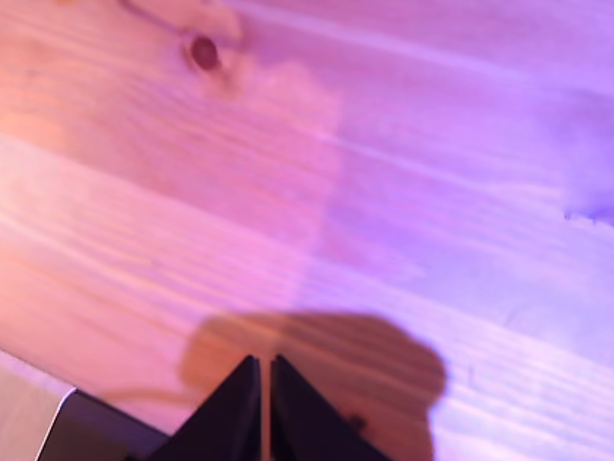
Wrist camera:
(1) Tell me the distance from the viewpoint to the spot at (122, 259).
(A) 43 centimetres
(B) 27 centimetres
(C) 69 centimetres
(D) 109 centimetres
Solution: B
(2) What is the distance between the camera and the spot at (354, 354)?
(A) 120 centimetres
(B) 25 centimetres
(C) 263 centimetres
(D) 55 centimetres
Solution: B
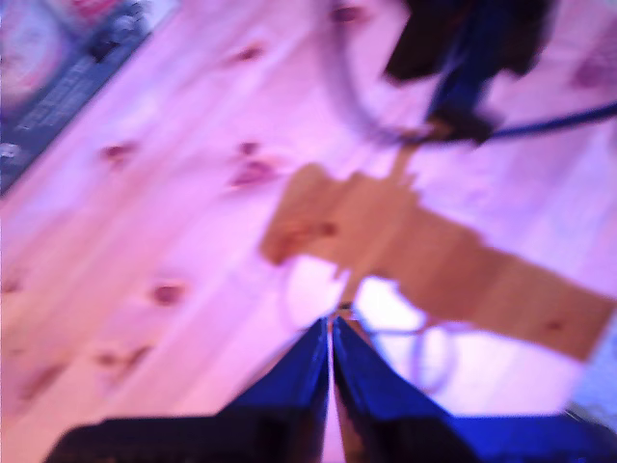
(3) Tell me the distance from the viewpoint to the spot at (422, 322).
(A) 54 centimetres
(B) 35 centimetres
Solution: B
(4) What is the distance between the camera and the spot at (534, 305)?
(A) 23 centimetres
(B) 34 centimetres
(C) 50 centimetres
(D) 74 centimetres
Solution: B
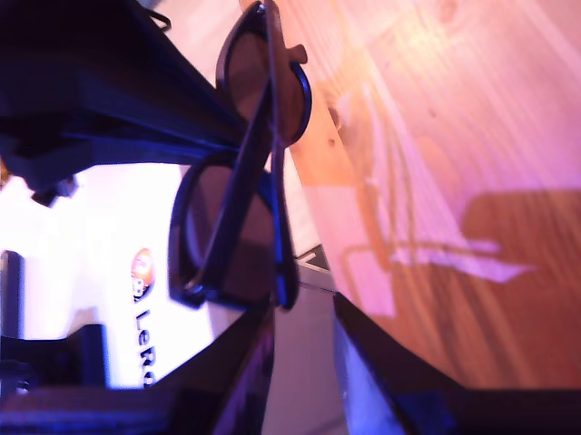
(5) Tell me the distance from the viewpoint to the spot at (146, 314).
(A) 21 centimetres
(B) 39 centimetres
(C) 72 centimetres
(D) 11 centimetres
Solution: B
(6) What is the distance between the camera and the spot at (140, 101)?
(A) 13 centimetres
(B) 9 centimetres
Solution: A
